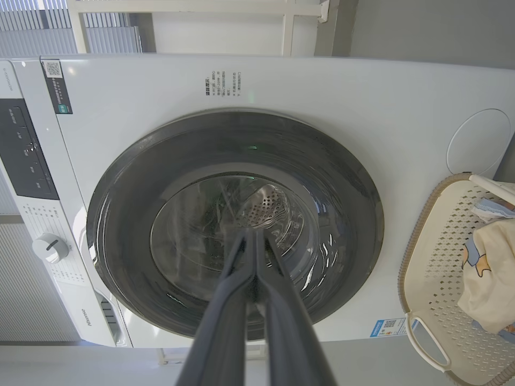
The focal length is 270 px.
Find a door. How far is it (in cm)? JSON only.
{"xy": [129, 187], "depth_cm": 35.1}
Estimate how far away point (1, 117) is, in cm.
34.0
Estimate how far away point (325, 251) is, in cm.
44.1
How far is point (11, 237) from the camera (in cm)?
131.7
